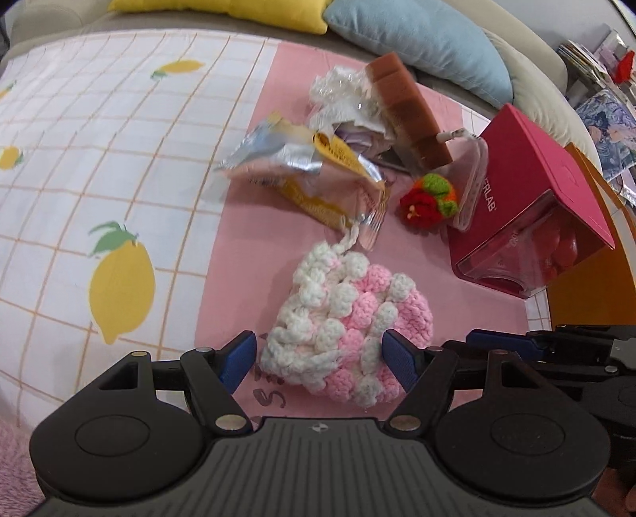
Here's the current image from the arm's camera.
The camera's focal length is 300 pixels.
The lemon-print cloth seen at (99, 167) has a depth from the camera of 7.1 inches.
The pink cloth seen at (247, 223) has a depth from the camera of 7.8 inches.
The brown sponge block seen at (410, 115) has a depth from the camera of 8.0 inches.
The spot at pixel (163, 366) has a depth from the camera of 3.3 inches.
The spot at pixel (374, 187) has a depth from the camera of 7.3 inches.
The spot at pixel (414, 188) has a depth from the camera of 8.8 inches.
